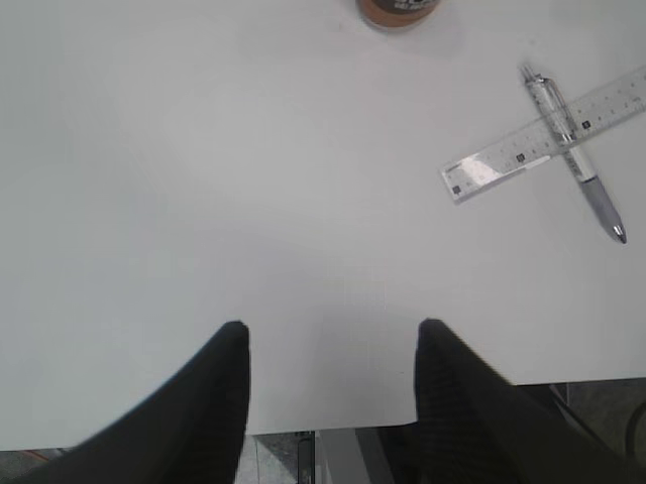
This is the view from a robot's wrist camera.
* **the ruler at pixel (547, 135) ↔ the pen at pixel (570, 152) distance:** 0.02m
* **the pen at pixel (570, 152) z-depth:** 0.36m
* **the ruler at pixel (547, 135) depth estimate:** 0.36m
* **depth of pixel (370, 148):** 0.35m
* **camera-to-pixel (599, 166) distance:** 0.37m
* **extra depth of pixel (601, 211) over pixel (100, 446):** 0.29m
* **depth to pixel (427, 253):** 0.36m
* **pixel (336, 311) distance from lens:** 0.36m
